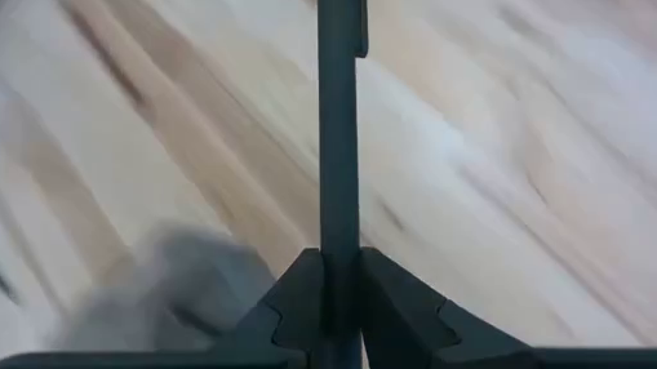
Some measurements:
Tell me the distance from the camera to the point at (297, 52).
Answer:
342 millimeters
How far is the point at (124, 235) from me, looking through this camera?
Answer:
366 millimeters
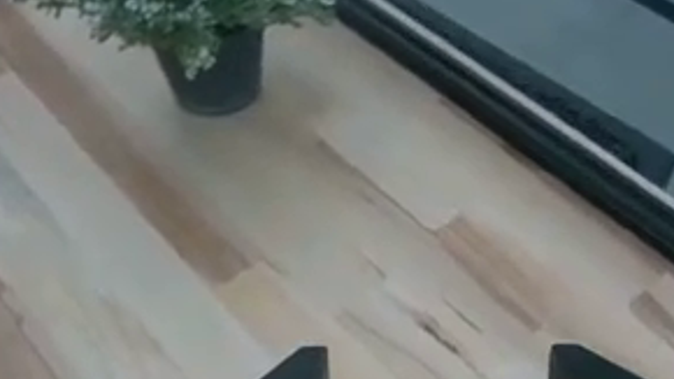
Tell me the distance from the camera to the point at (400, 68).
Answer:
583 millimeters
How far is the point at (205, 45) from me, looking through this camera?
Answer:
427 millimeters
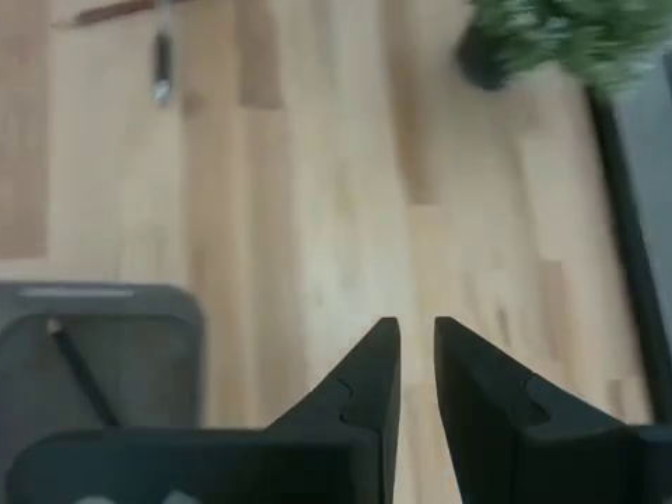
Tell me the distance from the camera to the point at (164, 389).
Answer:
315 millimeters
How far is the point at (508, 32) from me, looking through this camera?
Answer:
305 millimeters
